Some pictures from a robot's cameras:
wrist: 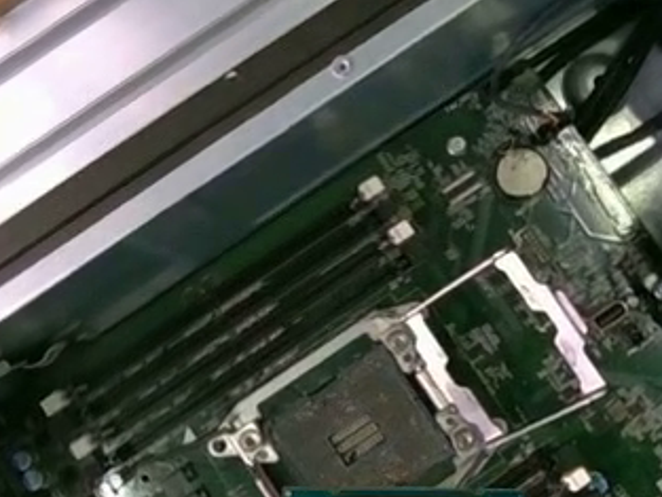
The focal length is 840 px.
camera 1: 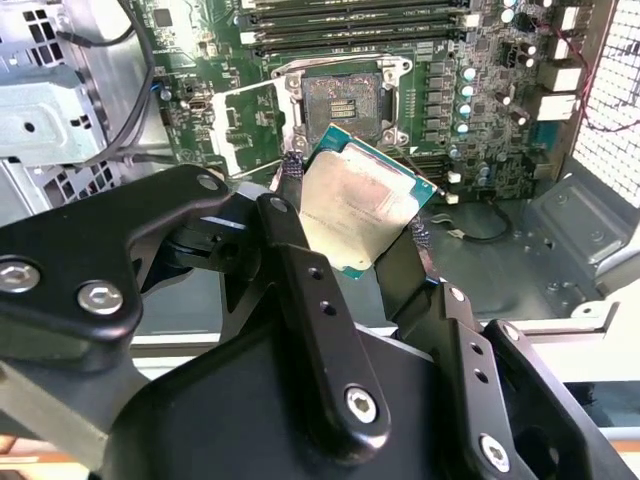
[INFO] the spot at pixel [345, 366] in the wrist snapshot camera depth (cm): 33.2
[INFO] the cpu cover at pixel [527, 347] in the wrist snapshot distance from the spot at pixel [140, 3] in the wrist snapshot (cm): 22.4
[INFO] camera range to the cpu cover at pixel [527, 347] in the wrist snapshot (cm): 33.2
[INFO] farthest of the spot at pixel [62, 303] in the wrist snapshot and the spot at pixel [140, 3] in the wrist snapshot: spot at pixel [140, 3] in the wrist snapshot
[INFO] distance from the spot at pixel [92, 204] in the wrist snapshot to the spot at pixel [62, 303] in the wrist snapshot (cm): 8.9
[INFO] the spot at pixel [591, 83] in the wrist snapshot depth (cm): 35.5
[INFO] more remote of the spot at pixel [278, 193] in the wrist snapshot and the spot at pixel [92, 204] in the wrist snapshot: spot at pixel [278, 193] in the wrist snapshot
